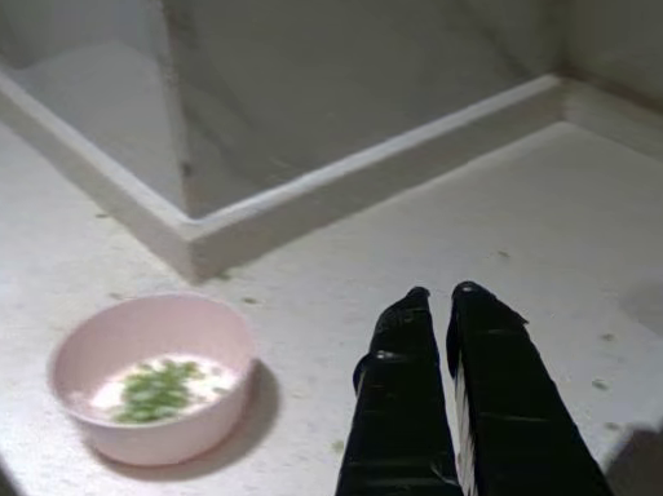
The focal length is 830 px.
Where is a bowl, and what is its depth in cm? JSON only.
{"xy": [164, 442], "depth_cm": 46.0}
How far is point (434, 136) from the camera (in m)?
0.70
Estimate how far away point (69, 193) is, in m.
0.71
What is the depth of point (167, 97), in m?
0.54
